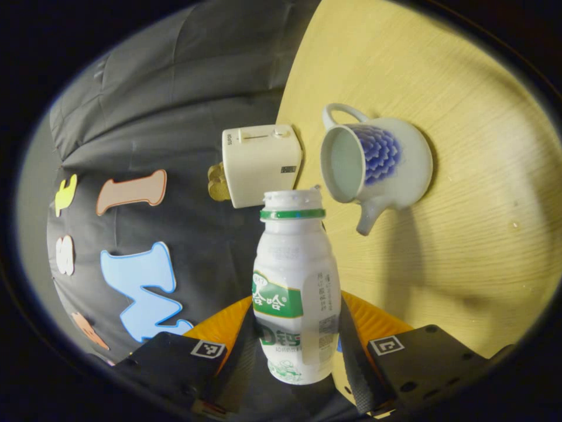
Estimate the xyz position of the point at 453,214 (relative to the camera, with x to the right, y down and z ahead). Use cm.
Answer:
(14.5, 0.2, 10.8)

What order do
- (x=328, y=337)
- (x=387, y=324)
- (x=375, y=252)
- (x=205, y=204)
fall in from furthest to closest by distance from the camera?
(x=205, y=204) → (x=375, y=252) → (x=328, y=337) → (x=387, y=324)

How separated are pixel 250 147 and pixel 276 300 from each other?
34.2 cm

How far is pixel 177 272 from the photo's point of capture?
17.68 inches

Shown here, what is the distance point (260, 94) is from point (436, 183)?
693mm

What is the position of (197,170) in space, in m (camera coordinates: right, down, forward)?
(-0.286, -0.157, 0.586)

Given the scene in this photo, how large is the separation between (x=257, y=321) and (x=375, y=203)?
0.419ft

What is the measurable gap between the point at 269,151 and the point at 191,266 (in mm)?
399

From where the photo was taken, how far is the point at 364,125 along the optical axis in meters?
0.127

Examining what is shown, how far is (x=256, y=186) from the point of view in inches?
17.26

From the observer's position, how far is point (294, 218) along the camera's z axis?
0.321ft

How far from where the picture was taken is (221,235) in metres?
0.519

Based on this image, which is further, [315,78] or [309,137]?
[309,137]

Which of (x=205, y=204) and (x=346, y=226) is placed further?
(x=205, y=204)

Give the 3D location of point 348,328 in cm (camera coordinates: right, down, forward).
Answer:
(3.7, 7.6, 8.2)

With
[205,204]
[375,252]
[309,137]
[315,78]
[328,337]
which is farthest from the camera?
[205,204]

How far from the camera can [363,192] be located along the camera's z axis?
12.8 cm

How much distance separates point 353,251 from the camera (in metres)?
0.286

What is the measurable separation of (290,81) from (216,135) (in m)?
0.373

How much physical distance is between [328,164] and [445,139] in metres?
0.115

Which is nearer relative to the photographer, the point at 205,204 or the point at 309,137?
the point at 309,137

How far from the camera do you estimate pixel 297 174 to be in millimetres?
438

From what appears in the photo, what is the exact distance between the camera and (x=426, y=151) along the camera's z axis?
0.111 m
